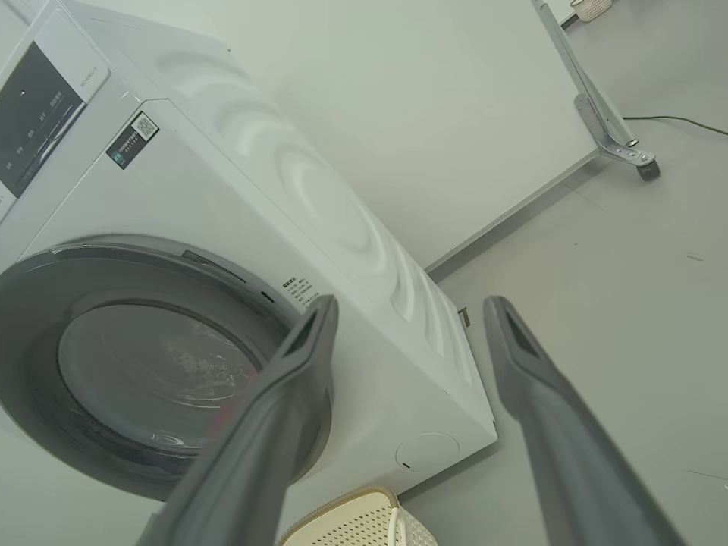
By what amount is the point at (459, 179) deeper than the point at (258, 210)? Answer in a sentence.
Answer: It's 0.530 metres deeper.
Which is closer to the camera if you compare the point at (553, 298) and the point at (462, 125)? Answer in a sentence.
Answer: The point at (553, 298) is closer to the camera.
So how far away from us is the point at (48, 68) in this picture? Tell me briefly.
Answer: Estimated at 0.354 metres.
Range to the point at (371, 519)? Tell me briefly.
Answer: Around 0.564 metres.
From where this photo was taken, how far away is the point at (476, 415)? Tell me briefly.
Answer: Roughly 0.562 metres from the viewpoint.
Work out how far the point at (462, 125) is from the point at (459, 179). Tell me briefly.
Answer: Close to 0.127 metres.
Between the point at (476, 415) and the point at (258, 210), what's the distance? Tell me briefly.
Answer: Roughly 0.440 metres in a straight line.
